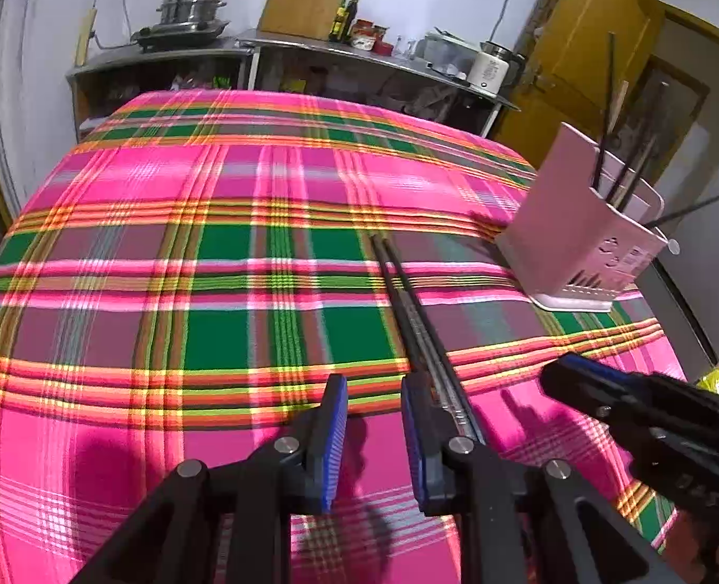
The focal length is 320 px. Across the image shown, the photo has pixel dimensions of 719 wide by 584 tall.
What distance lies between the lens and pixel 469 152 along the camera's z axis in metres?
0.48

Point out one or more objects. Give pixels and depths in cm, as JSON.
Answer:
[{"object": "yellow door", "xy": [585, 65], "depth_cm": 102.1}, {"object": "white kettle", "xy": [491, 71], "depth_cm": 100.6}]

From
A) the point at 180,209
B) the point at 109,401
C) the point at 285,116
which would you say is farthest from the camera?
the point at 285,116

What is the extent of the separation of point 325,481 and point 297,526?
70 mm

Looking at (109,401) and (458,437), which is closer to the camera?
(458,437)

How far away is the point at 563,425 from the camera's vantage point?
0.17 metres

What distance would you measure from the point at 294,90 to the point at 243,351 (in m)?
1.45

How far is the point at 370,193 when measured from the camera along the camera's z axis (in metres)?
0.29

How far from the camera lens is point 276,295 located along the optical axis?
188mm

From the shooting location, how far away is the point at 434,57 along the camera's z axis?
1187 millimetres

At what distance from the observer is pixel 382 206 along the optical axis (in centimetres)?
27.7

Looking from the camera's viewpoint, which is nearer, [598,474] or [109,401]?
[109,401]

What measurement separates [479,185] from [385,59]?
0.99m

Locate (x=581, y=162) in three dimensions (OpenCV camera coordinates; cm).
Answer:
(17.2, -10.4, 19.4)

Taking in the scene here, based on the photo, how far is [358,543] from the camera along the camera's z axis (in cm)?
11.0

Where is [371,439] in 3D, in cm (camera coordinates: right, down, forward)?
(0.5, 7.2, 14.7)

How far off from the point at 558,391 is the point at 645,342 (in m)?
0.29

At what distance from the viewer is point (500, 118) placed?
1297mm
